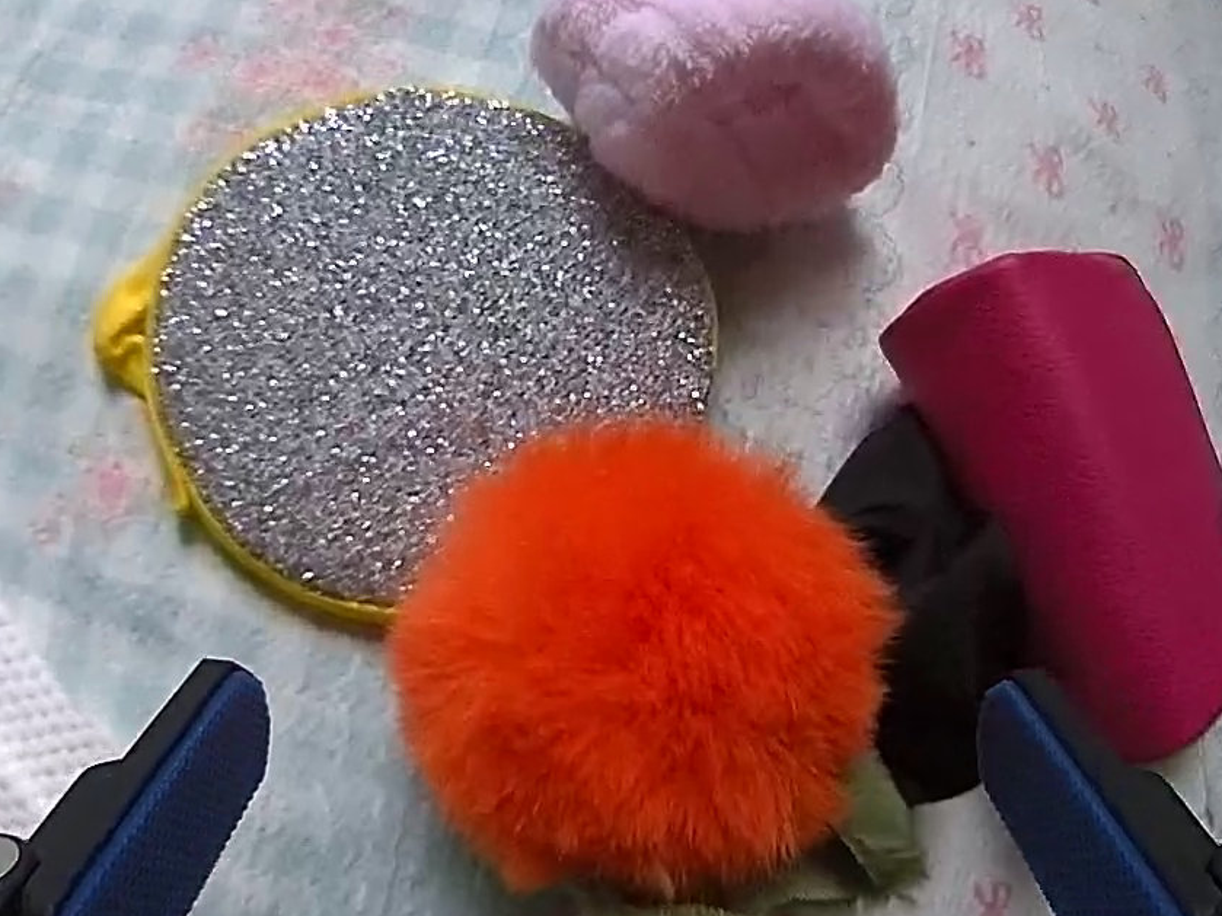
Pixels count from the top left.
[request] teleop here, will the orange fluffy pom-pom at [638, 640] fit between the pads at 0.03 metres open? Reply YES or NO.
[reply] NO.
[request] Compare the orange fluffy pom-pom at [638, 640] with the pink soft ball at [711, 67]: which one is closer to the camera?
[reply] orange fluffy pom-pom
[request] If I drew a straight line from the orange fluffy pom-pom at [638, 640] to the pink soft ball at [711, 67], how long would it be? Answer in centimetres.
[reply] 9.4
